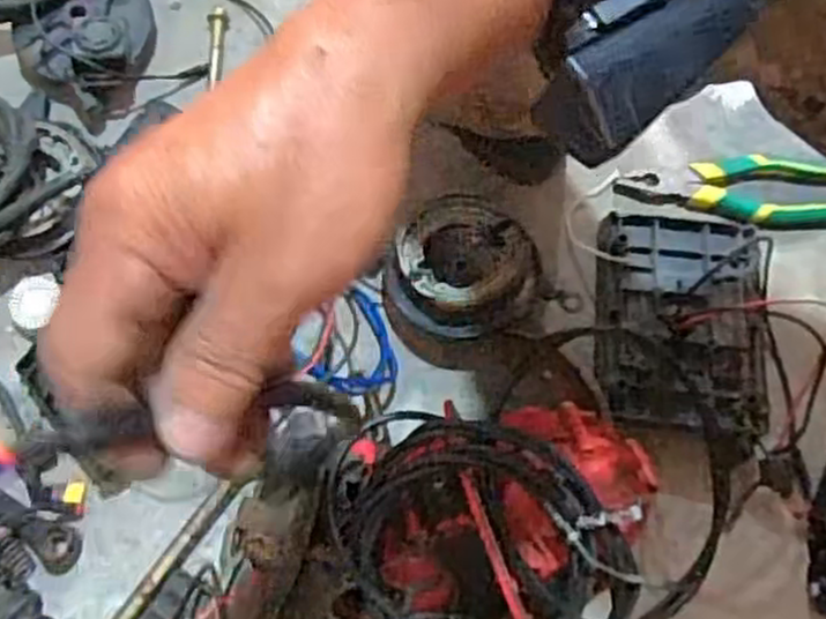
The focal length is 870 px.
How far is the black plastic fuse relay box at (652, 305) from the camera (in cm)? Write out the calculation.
Opposite edges: (681, 217), (681, 430)
Actual size ≈ 17.3 cm
Size in the image = 430 - 217 = 213 px
Distance = focal length * actual size / size in the image = 870 * 17.3 / 213 = 70.7 cm
